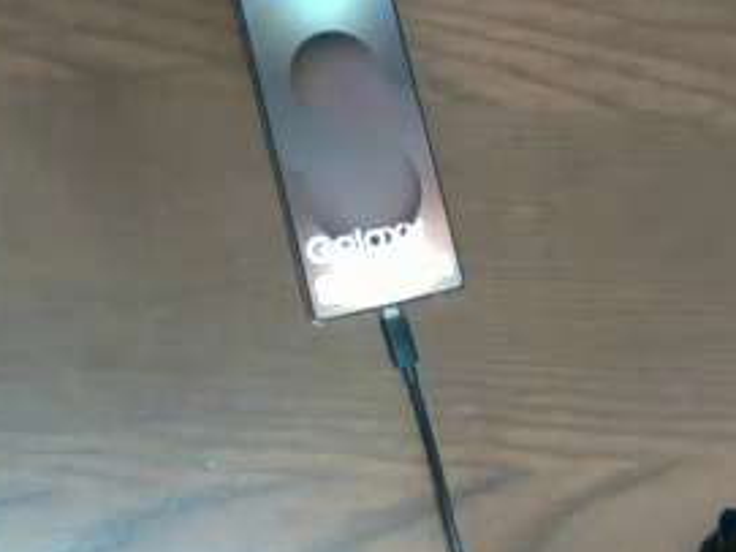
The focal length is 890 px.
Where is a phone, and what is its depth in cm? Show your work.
Position in the image: (321, 28)
Edges: (272, 154), (423, 118)
Span in pixels = √((423 − 272)² + (154 − 118)²) = 155 px
Real span ≈ 7.6 cm
Depth = focal length × real span / span in pixels = 890 × 7.6 / 155 = 43.6 cm
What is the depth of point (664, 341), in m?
0.451
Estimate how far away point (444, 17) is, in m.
0.449
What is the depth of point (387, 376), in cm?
41.4
